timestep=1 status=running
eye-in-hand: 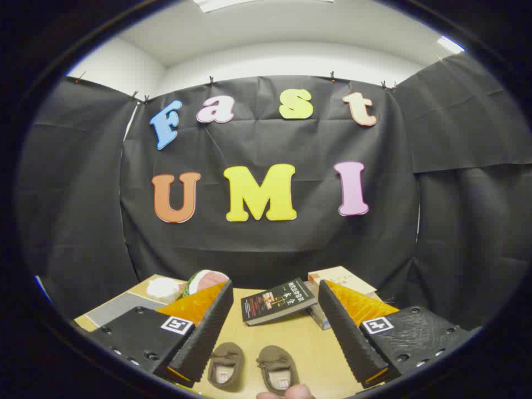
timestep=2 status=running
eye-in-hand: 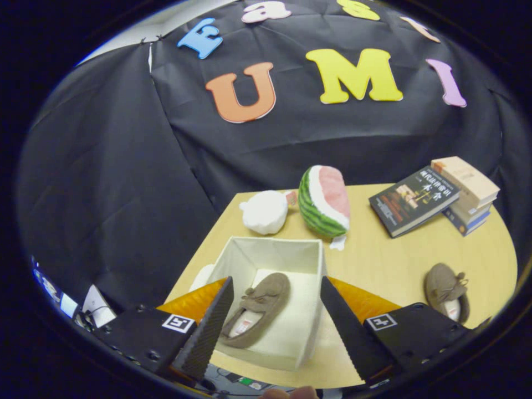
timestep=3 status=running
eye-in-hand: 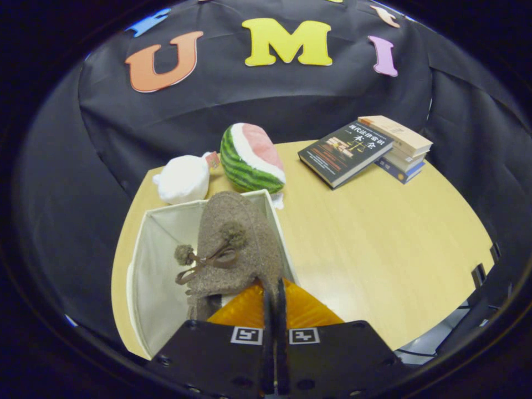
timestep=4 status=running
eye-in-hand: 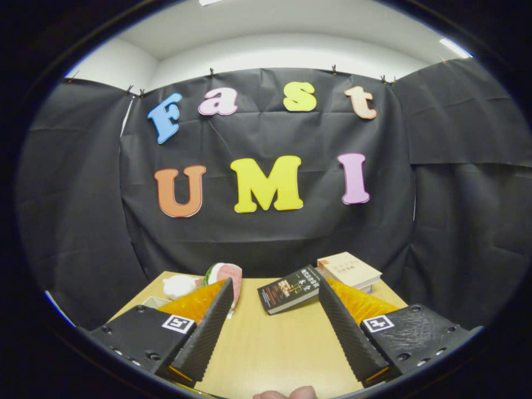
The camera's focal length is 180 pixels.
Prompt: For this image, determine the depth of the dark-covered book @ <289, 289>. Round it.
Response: About 59 cm from the camera.

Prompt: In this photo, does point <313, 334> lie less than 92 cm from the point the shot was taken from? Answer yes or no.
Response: Yes

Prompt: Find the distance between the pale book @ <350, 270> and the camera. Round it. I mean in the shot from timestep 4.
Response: About 58 cm.

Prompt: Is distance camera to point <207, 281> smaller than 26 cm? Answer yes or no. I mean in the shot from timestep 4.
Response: No

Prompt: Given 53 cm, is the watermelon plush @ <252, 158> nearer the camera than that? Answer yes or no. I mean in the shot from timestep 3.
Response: Yes

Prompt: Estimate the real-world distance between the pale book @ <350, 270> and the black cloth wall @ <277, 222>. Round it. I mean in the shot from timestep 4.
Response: About 45 cm.

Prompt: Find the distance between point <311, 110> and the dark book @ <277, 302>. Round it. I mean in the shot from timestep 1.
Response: 107 cm

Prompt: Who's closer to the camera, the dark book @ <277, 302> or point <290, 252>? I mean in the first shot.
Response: The dark book @ <277, 302>, it seems.

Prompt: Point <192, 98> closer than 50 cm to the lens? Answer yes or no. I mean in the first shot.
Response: No

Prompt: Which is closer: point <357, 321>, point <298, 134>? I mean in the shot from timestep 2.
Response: It looks like point <357, 321> is nearer.

